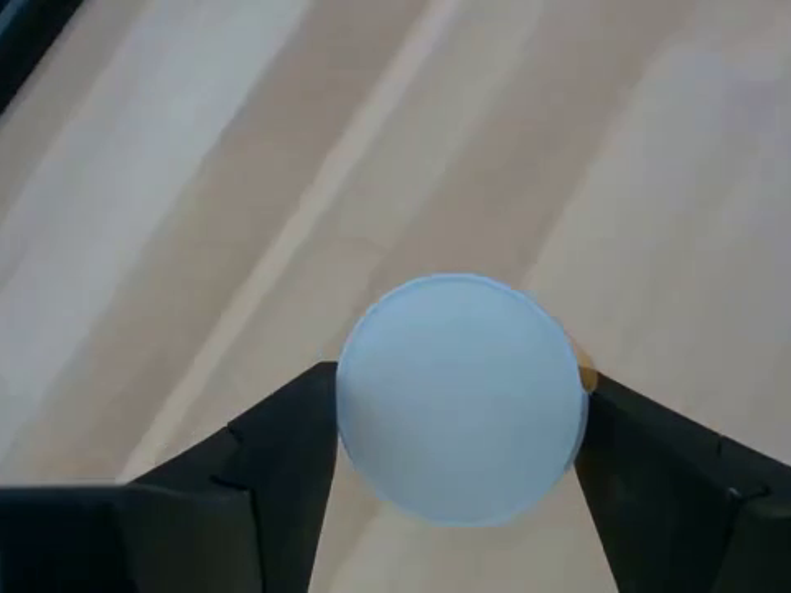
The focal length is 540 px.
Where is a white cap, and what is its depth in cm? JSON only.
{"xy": [462, 397], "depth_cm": 9.3}
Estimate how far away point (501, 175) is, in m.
0.21
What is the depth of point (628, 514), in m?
0.08
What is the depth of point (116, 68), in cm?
24.1
